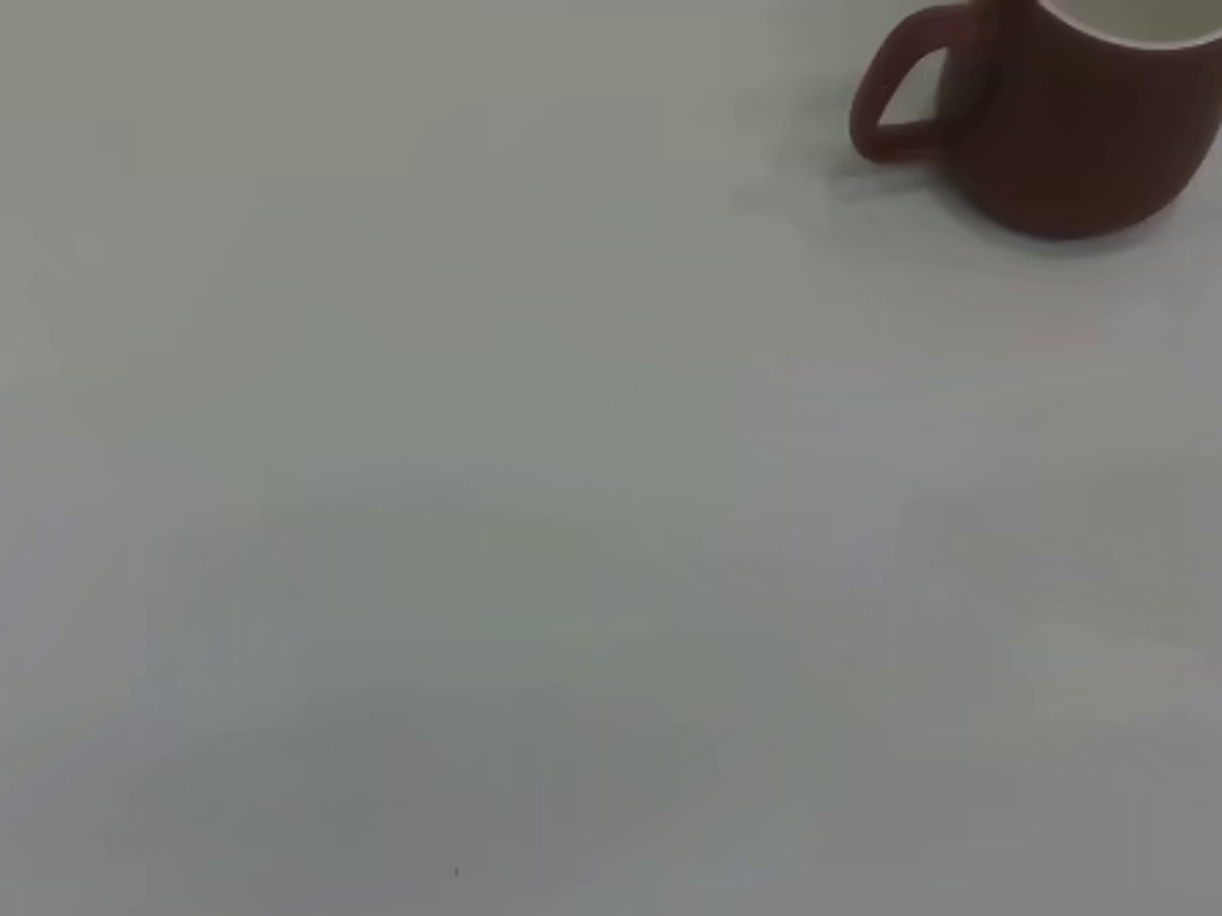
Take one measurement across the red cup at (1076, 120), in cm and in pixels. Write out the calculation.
Real span ≈ 11.7 cm
Edges: (850, 120), (1220, 120)
Apparent span = 1220 − 850 = 370 px
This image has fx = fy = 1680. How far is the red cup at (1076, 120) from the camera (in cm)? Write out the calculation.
Depth = focal length × real span ÷ apparent span = 1680 × 11.7 ÷ 370 = 53.1 cm
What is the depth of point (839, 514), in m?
0.55
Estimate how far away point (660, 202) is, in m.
0.60
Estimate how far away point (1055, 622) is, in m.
0.53
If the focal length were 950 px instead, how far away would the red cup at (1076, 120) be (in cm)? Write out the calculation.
Depth = focal length × real span ÷ apparent span = 950 × 11.7 ÷ 370 = 30.0 cm
